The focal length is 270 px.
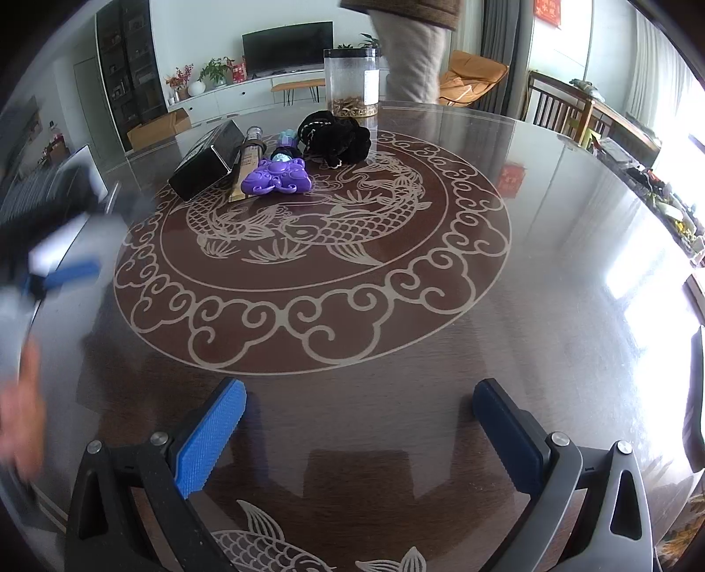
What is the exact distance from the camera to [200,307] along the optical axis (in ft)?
0.476

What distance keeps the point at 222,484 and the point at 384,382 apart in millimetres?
90

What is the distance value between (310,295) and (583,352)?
6.81 inches

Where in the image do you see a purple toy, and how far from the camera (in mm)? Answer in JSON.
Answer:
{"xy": [276, 177], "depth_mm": 200}

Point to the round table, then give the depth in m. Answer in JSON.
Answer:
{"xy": [551, 247], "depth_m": 0.179}

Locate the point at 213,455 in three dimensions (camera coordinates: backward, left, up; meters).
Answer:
(-0.074, 0.050, -0.054)

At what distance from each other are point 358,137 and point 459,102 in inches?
73.42

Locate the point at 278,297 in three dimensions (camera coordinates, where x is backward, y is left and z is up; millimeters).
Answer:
(-149, 44, 2)

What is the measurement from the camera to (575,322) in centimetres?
13.7

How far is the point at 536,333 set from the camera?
0.133 metres

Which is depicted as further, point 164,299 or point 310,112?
point 310,112

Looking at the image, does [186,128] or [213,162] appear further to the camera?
[186,128]

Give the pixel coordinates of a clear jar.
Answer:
(351, 84)

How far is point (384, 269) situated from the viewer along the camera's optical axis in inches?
6.34

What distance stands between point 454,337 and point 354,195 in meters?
0.140

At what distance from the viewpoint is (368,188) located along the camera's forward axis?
0.215m

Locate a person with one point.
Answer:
(414, 44)

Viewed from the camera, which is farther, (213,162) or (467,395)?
(213,162)

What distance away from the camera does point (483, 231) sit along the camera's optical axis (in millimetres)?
185

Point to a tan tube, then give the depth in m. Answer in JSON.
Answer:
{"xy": [248, 165], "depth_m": 0.227}

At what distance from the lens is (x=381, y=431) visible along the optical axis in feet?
0.351

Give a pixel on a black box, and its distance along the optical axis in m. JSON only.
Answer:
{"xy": [205, 161], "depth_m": 0.190}

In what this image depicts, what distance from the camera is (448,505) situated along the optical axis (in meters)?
0.085
